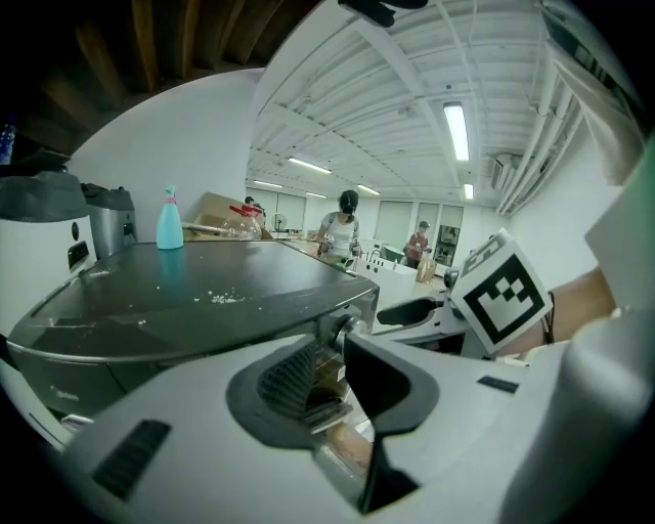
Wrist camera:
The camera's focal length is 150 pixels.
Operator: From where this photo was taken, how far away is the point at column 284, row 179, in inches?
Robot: approximately 205.1in
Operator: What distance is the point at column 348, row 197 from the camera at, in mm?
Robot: approximately 1379mm
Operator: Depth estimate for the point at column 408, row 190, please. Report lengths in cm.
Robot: approximately 440.2cm
